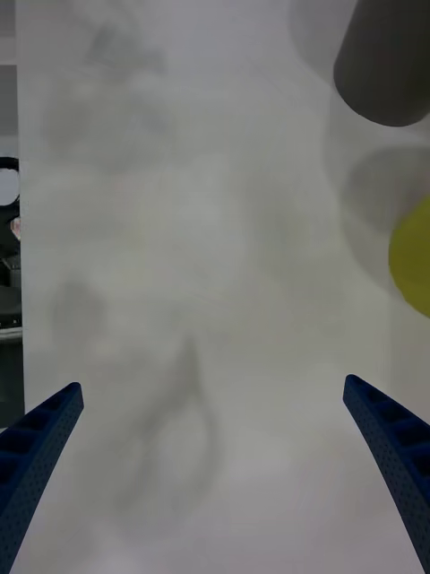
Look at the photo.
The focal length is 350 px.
the spot at pixel (122, 120) camera depth	43 centimeters
the spot at pixel (155, 42) camera range	47 centimeters
the spot at pixel (59, 296) distance from the spot at pixel (73, 312)	2 centimeters
closer to camera (the spot at pixel (73, 312) vs the spot at pixel (313, 71))	the spot at pixel (73, 312)
the spot at pixel (48, 73) depth value	44 centimeters
